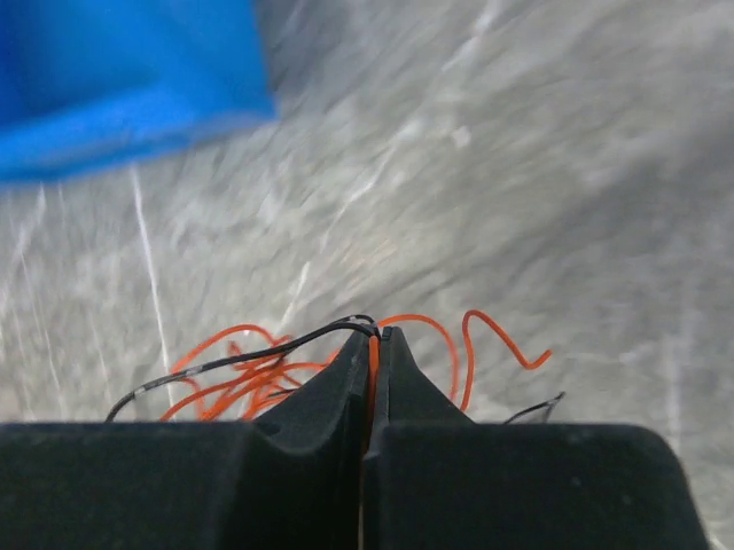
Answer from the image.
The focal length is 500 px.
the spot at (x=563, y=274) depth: 18.8 centimetres
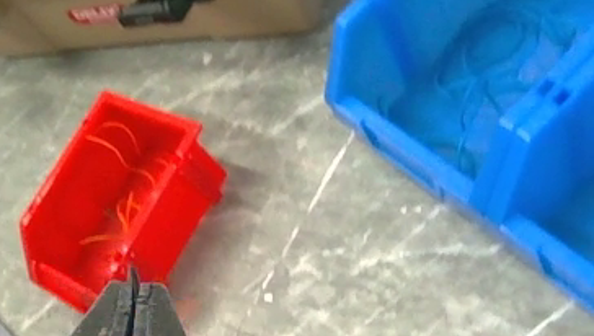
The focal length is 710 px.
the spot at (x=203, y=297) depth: 57.6 centimetres
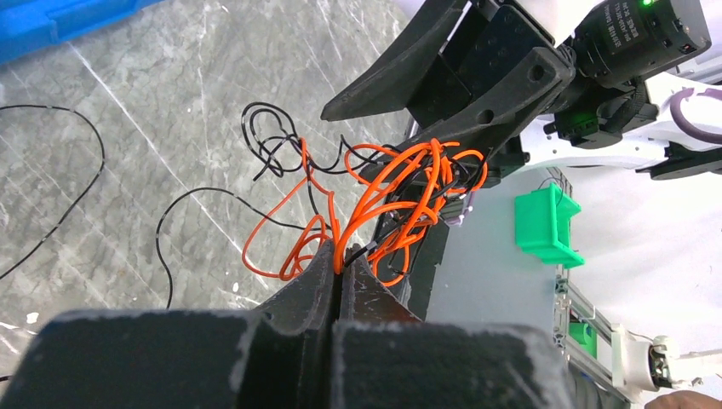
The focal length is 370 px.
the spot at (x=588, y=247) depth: 146.6 centimetres
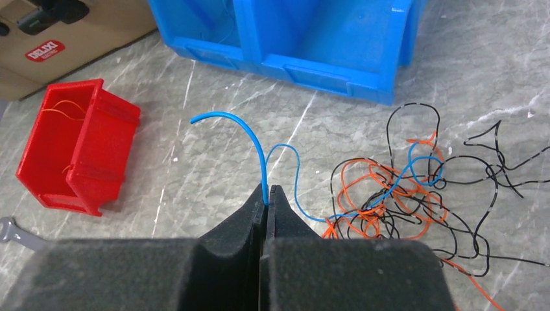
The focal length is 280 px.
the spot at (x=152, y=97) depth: 44.3 centimetres
